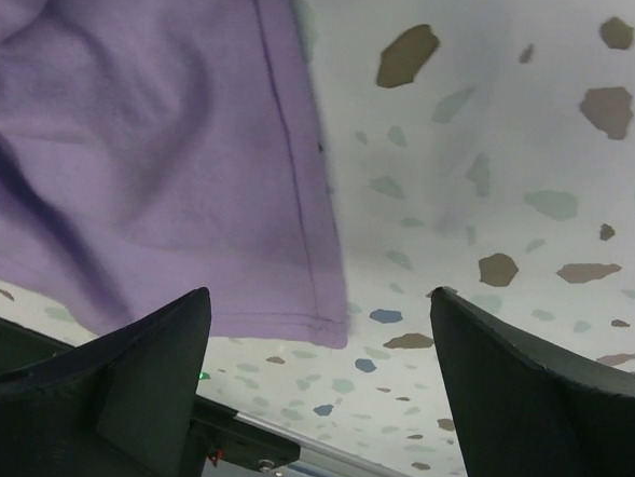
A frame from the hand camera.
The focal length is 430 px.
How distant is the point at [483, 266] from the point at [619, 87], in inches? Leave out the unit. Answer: 3.1
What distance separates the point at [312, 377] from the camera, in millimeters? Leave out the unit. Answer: 263
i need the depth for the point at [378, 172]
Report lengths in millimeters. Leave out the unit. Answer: 147
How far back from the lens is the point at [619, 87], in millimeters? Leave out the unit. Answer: 116
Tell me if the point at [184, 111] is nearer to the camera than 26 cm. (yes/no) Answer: yes
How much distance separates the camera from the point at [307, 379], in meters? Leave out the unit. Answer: 0.265
